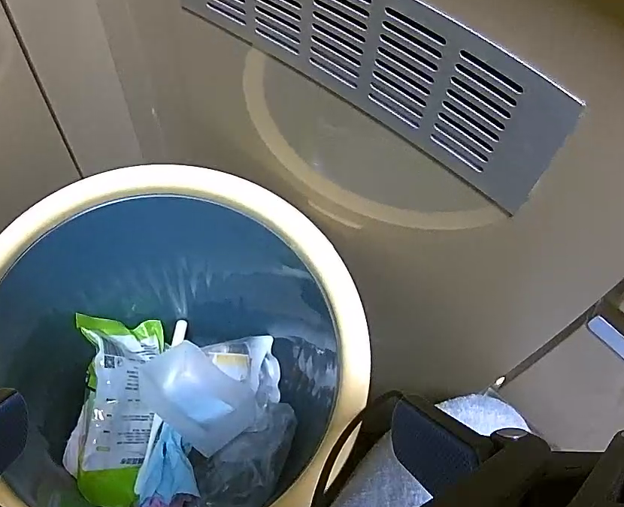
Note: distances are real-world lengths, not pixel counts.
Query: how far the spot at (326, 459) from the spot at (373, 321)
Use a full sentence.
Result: A straight line from the spot at (326, 459) to the spot at (373, 321) would be 179 millimetres long.
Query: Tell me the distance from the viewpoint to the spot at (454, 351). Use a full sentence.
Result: Relative to the camera, the spot at (454, 351) sits at a depth of 426 millimetres.
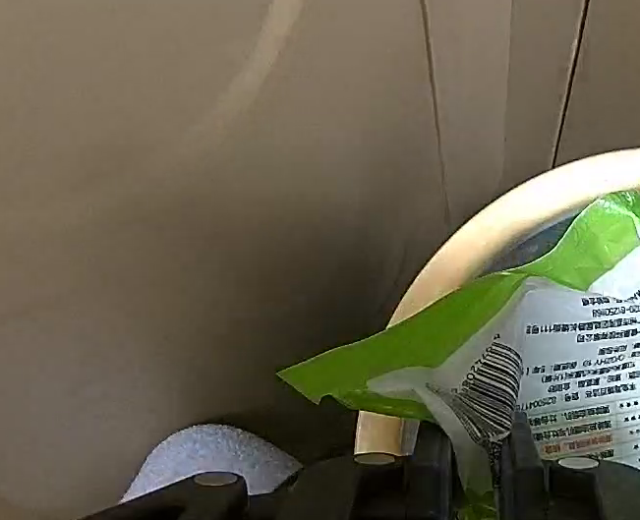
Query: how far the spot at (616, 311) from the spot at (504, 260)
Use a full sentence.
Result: A straight line from the spot at (616, 311) to the spot at (504, 260) would be 141 millimetres long.
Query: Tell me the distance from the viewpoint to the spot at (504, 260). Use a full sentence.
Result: Relative to the camera, the spot at (504, 260) sits at a depth of 311 millimetres.
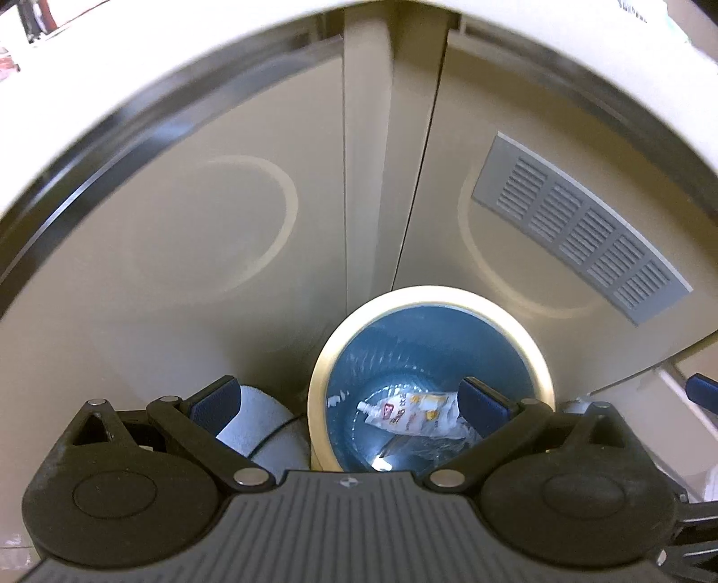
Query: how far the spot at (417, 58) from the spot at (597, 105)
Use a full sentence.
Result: A straight line from the spot at (417, 58) to the spot at (597, 105) would be 148 millimetres long.
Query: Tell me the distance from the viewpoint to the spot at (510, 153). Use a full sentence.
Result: Relative to the camera, the spot at (510, 153) sits at a depth of 236 millimetres.
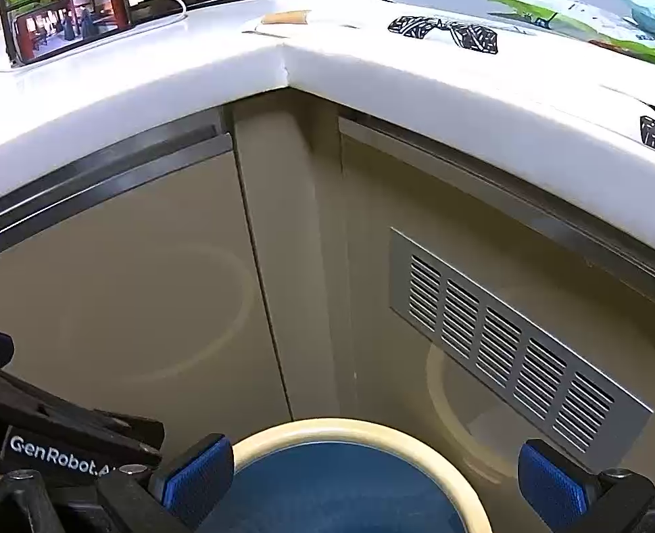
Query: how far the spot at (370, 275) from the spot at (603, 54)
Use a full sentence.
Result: A straight line from the spot at (370, 275) to the spot at (603, 54) would be 268 millimetres long.
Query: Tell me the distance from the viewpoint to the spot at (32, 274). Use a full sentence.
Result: Relative to the camera, the spot at (32, 274) sits at a depth of 342 millimetres.
